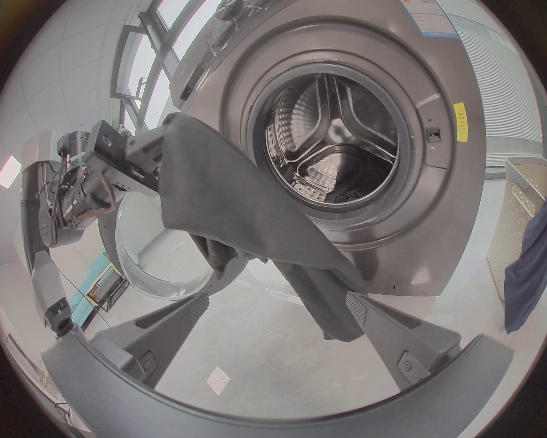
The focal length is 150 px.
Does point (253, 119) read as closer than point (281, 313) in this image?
Yes

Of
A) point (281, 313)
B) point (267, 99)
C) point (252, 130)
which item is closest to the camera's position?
point (267, 99)

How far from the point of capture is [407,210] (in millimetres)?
208

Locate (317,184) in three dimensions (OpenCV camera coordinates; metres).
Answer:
(0.184, -0.146, 0.599)

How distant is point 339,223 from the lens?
31.0 centimetres

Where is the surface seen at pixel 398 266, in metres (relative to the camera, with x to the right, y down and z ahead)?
(0.288, 0.111, 0.272)

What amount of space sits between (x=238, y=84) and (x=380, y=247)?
1.449ft

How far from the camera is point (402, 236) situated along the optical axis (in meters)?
0.228

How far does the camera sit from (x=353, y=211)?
31.7 cm

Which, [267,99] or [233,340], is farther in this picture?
[233,340]

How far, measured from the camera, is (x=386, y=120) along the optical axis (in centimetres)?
33.3

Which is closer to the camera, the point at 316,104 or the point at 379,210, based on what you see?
the point at 379,210

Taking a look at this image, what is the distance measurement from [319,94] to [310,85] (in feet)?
0.172

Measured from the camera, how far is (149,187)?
0.151 metres

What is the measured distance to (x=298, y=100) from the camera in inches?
17.24

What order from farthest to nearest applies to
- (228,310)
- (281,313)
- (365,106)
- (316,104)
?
(228,310) > (281,313) > (316,104) > (365,106)

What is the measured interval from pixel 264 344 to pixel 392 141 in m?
0.775

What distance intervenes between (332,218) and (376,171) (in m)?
0.274

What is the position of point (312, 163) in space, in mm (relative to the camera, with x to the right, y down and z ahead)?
(152, -223, 562)

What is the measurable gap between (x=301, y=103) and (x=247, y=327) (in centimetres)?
84.6

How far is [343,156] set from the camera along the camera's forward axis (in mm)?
477

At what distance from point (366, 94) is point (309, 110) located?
0.195 m

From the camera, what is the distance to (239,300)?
62.4 cm
